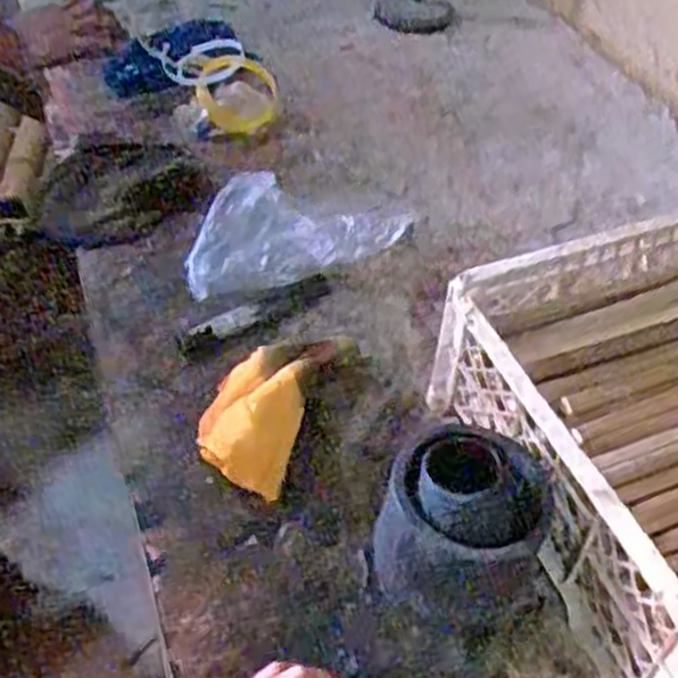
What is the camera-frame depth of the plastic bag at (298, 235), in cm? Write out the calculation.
Edge pixels: (186, 255), (414, 217)
Actual size parallel to the image plane ≈ 22.3 cm
Size in the image = sqrt((414 - 186)^2 + (255 - 217)^2) = 231 px
Focal length ≈ 860 px
Distance from the camera = focal length * actual size / size in the image = 860 * 22.3 / 231 = 83.0 cm
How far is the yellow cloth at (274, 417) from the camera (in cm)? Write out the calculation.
Edge pixels: (343, 335), (256, 495)
Actual size parallel to the image plane ≈ 14.8 cm
Size in the image = sqrt((343 - 256)^2 + (495 - 335)^2) = 182 px
Distance from the camera = focal length * actual size / size in the image = 860 * 14.8 / 182 = 69.9 cm
